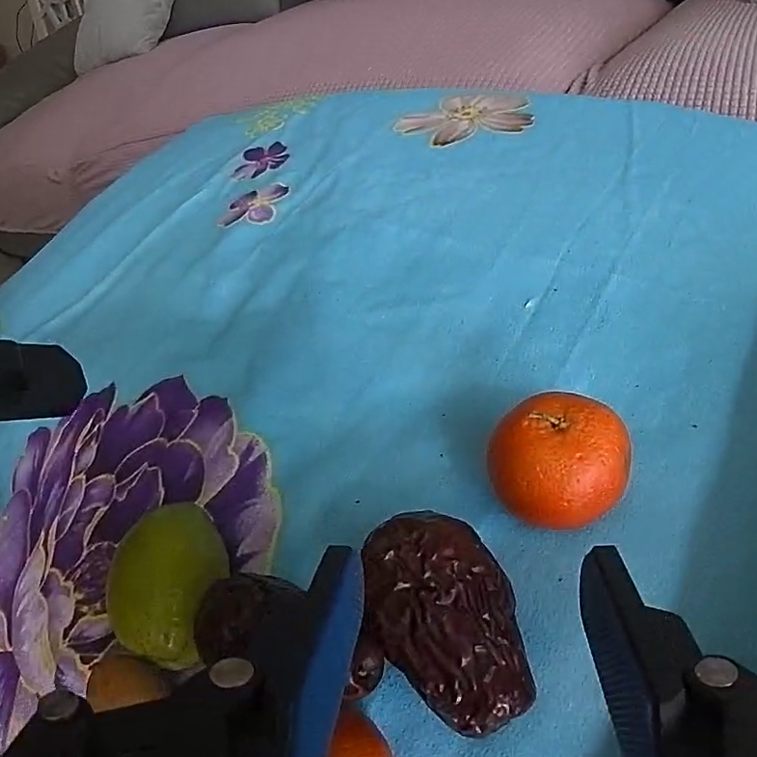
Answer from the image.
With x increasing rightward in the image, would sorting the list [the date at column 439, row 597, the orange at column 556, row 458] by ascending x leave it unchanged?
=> yes
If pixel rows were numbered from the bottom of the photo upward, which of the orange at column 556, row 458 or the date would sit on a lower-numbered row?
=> the date
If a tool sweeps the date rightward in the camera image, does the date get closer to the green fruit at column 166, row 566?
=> no
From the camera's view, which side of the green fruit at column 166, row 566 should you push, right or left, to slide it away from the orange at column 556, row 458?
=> right
